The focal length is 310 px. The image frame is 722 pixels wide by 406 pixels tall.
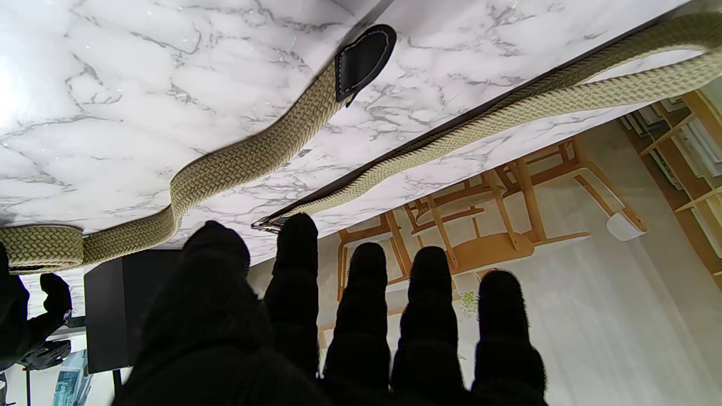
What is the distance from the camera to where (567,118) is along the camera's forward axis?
337mm

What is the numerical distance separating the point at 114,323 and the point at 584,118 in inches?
24.48

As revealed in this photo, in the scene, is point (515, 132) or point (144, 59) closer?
point (144, 59)

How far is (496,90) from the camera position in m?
0.248

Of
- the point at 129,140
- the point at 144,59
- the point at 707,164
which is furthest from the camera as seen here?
the point at 707,164

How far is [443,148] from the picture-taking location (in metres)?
0.295

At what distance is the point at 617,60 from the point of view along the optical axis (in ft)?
0.744

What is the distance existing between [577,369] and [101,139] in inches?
26.76

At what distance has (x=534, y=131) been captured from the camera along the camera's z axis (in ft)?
1.151

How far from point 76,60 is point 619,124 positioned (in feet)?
2.529

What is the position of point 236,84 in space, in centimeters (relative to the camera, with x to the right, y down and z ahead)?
(-6.7, -7.5, 17.6)

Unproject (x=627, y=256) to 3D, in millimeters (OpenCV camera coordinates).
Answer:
(466, 70, 520)

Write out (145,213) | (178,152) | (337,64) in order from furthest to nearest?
(145,213) → (178,152) → (337,64)

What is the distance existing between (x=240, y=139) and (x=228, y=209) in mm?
150

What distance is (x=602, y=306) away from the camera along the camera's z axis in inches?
20.17

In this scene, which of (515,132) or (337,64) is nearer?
(337,64)

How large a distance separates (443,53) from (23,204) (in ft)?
1.102

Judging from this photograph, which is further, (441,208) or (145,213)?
(441,208)

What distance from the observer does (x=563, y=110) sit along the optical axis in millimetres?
249

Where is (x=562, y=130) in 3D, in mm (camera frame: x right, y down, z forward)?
(248, -101, 364)

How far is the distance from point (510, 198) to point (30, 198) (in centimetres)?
68.2

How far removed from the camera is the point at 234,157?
0.238m

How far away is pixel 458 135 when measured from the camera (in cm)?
27.9
